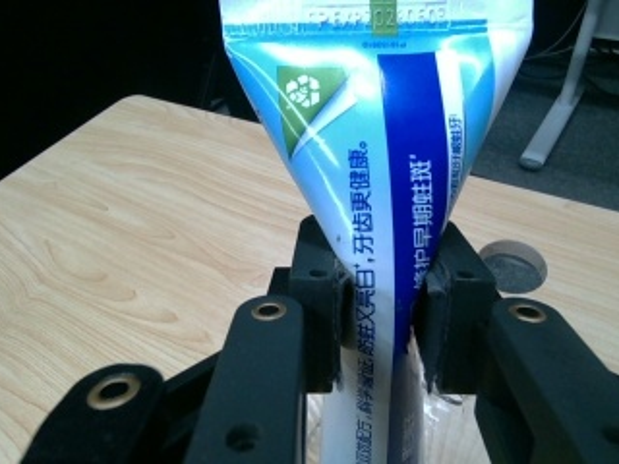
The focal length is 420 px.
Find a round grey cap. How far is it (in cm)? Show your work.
Pixel: (513, 265)
Endpoints: (503, 240), (529, 290)
Size in pixels = √((529 - 503)² + (290 - 240)²) = 56 px
Physical size ≈ 4.4 cm
Depth = focal length × physical size / size in pixels = 420 × 4.4 / 56 = 33.0 cm
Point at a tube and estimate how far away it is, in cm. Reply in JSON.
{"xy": [385, 194], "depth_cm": 7.3}
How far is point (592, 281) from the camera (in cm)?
29.1
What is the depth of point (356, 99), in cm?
7.0
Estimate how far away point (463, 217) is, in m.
0.348
